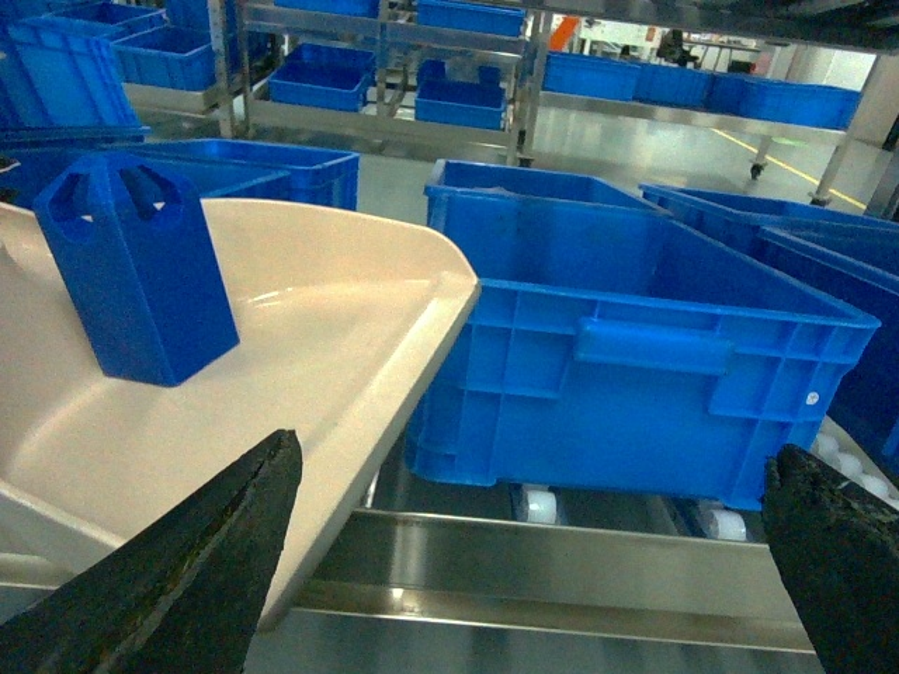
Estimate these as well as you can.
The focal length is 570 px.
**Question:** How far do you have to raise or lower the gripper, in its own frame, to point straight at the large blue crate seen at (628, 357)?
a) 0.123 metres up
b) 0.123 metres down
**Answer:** b

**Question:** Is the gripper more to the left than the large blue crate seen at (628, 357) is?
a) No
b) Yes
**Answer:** b

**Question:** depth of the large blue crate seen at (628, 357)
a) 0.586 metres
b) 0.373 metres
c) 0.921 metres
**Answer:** b

